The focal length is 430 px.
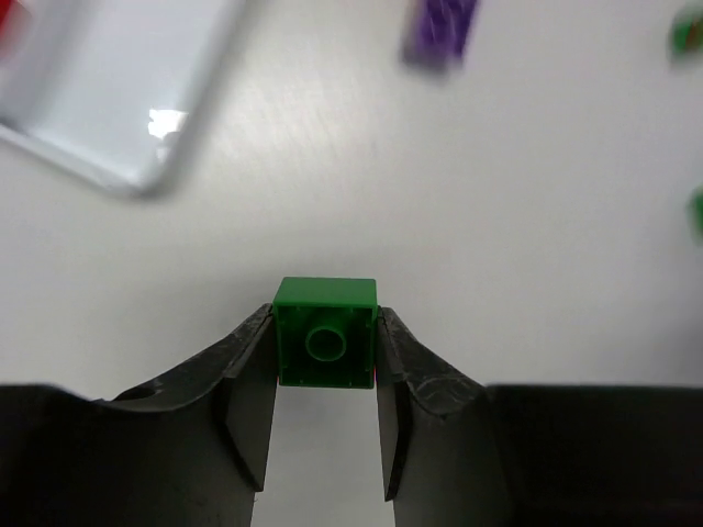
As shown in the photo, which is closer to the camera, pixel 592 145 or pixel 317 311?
pixel 317 311

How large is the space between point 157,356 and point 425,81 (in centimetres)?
22.7

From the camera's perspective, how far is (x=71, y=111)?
0.224 meters

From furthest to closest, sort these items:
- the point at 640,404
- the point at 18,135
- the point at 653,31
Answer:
the point at 653,31 → the point at 18,135 → the point at 640,404

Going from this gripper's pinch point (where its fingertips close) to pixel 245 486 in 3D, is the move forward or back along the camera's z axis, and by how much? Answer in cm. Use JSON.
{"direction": "back", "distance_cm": 5.4}

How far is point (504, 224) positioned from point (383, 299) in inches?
3.60

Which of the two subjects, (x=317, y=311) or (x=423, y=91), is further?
(x=423, y=91)

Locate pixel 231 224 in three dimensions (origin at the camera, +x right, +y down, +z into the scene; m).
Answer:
(-0.065, -0.025, 0.249)

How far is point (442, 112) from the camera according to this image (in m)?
0.258

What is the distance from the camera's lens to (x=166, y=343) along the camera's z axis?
254mm

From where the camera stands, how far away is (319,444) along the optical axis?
0.918 ft

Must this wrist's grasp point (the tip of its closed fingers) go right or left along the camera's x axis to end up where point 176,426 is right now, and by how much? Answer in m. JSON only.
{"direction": "left", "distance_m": 0.017}

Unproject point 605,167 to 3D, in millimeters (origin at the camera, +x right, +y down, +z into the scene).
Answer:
(173, -66, 281)

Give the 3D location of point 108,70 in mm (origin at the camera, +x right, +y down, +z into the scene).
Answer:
(-123, -103, 224)

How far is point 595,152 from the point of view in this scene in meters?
0.279

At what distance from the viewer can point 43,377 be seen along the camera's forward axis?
0.807 feet

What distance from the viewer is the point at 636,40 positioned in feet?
0.888

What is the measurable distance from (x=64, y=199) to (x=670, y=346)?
41.1 cm

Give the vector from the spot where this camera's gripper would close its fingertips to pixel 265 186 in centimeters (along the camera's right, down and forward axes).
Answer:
(-4.0, -6.4, 9.9)

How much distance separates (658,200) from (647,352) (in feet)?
0.360

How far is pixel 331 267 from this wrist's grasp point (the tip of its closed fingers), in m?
0.114

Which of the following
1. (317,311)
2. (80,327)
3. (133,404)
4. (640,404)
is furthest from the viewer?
(80,327)

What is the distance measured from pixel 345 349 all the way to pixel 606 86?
26.1 centimetres

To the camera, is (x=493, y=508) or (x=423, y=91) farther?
(x=423, y=91)

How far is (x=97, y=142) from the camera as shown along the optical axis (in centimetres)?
22.8

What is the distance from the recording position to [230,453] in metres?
0.083

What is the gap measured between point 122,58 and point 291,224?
0.124 m
